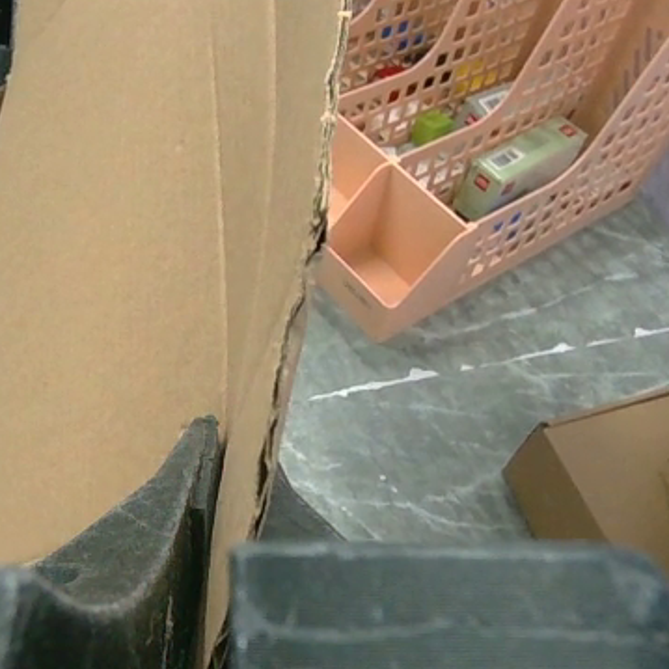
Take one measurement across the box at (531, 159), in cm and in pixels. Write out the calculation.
Physical span ≈ 12.6 cm
Edges: (455, 200), (583, 132)
Span in the image = √((583 - 455)² + (200 - 132)²) = 145 px
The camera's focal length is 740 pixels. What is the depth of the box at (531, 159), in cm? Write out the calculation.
Depth = focal length · physical span / span in the image = 740 · 12.6 / 145 = 64.3 cm
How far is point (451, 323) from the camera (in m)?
0.567
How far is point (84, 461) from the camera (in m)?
0.179
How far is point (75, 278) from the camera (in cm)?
21.2
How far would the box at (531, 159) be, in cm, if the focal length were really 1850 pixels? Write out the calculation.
Depth = focal length · physical span / span in the image = 1850 · 12.6 / 145 = 160.8 cm
